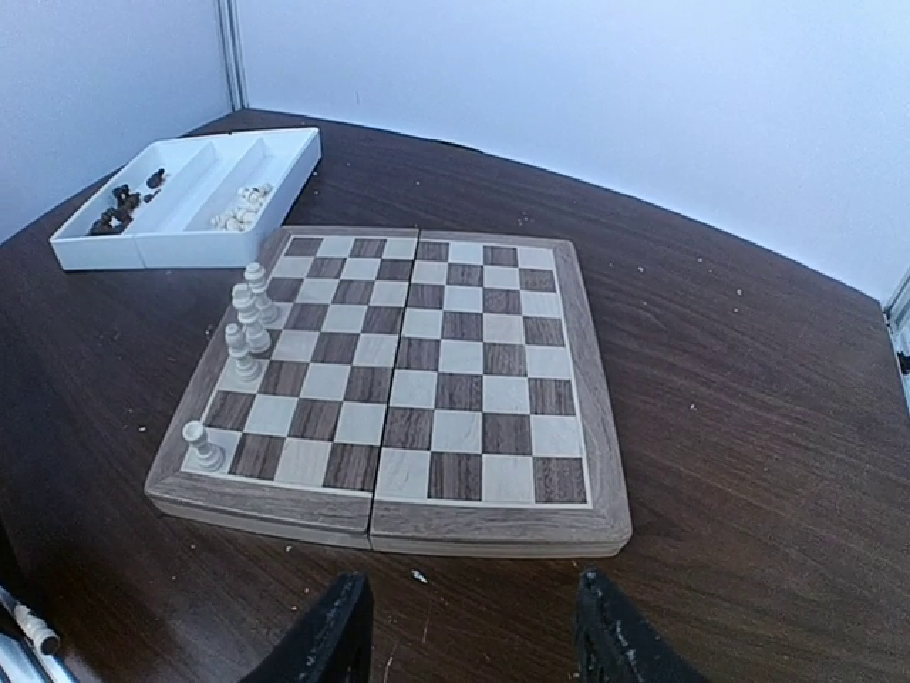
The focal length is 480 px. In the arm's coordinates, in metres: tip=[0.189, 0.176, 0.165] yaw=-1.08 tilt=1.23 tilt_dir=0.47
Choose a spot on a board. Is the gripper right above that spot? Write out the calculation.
Board: pixel (428, 413)
Spot straight below the gripper: (455, 677)
Gap right in the picture ≈ -0.017 m
Gap up in the picture ≈ 0.151 m
Picture right, in the arm's axes = (cos(yaw), sin(yaw)) = (cos(-1.08), sin(-1.08)) = (0.471, -0.882)
Picture up, in the arm's axes = (-sin(yaw), cos(yaw)) = (0.882, 0.471)
Move = gap right × picture right + gap up × picture up = -0.017 × (0.471, -0.882) + 0.151 × (0.882, 0.471) = (0.125, 0.086) m
Goal = tip + move = (0.189, 0.176) + (0.125, 0.086) = (0.314, 0.262) m
Distance to move = √(0.125² + 0.086²) = 0.152 m
Lined up (within 0.02 m)? 0.152 ≥ 0.02, so no
